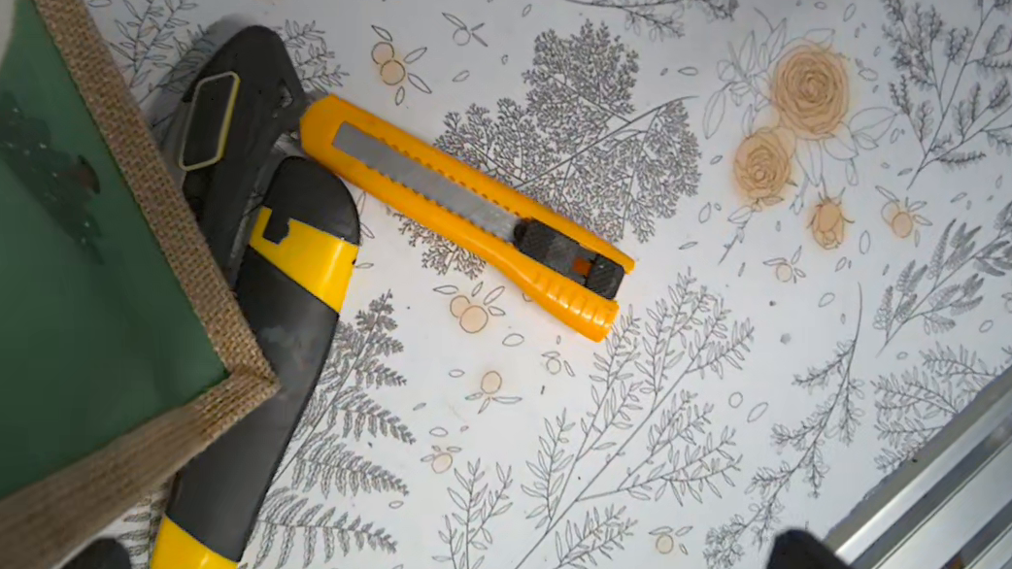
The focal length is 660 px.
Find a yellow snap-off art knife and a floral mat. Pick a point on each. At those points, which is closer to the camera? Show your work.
Yellow snap-off art knife: at (469, 207), depth ≈ 25.7 cm
Floral mat: at (912, 319), depth ≈ 29.7 cm
Depths: 25.7 < 29.7
Answer: yellow snap-off art knife
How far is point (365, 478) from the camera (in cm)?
25.0
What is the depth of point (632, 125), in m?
0.28
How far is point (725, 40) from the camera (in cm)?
28.8
